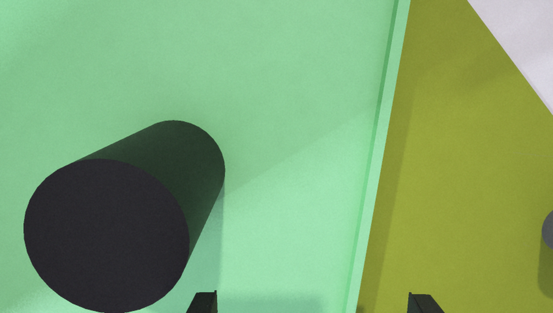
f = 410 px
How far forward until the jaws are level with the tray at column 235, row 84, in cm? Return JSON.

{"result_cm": 8.4}

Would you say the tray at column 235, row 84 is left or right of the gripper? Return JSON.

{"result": "left"}

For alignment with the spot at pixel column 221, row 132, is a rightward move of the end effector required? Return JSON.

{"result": false}

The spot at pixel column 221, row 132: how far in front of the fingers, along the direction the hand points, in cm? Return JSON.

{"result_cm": 8.3}

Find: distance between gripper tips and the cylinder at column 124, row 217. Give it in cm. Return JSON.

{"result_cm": 6.6}

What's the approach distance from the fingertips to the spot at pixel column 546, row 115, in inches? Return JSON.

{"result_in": 3.5}

